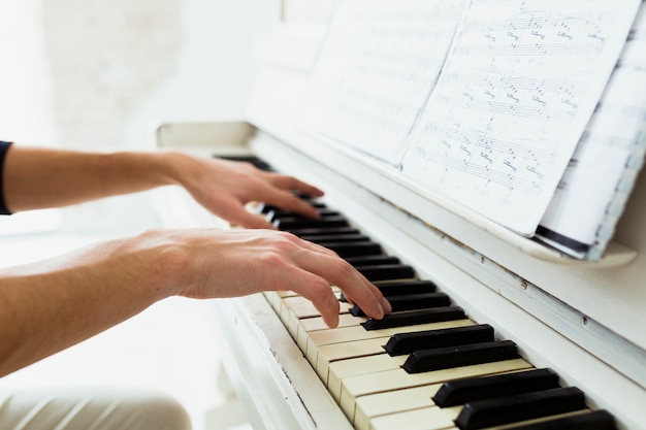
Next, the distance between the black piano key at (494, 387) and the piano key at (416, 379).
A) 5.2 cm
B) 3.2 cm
A)
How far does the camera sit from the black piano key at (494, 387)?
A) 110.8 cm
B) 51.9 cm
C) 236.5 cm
B)
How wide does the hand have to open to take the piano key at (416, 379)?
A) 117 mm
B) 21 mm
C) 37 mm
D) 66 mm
B)
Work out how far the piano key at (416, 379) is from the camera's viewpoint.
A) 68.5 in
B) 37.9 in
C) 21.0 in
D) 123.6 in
C)
